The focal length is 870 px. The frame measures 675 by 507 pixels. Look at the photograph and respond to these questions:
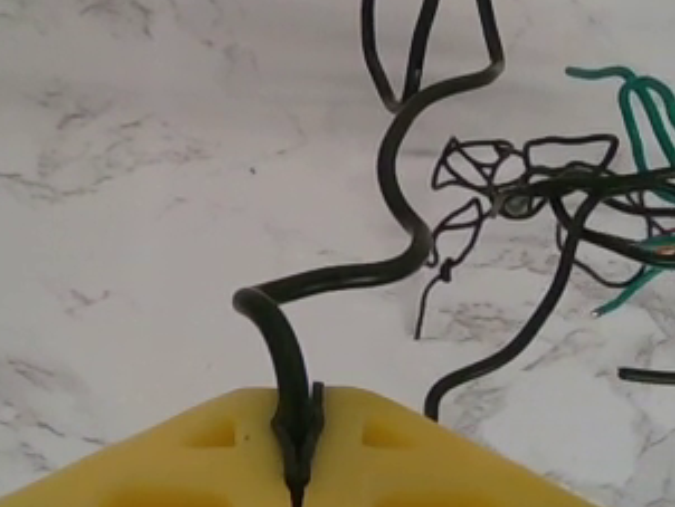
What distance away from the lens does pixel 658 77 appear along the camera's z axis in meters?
0.341

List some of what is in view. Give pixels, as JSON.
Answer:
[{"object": "black wire", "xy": [369, 16]}]

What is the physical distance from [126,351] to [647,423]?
7.38 inches

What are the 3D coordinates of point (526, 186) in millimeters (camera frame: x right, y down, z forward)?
(69, -25, 322)

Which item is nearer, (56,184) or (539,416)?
(56,184)

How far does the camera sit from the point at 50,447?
28.1 cm

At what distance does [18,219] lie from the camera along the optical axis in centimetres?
28.4

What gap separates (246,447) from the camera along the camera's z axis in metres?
0.080

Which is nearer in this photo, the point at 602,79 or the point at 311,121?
the point at 311,121

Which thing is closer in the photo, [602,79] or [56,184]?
[56,184]

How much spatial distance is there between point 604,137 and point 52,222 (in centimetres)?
20.5

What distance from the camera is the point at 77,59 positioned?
293 mm

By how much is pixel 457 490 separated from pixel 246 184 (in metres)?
0.235

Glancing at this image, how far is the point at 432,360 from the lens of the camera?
0.311m

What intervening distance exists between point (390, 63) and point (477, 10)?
4.2 cm

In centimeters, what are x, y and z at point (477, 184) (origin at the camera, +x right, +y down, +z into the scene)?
(5.1, -2.6, 32.1)

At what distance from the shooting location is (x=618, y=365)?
1.071 ft

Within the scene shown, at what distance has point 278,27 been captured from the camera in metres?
0.310
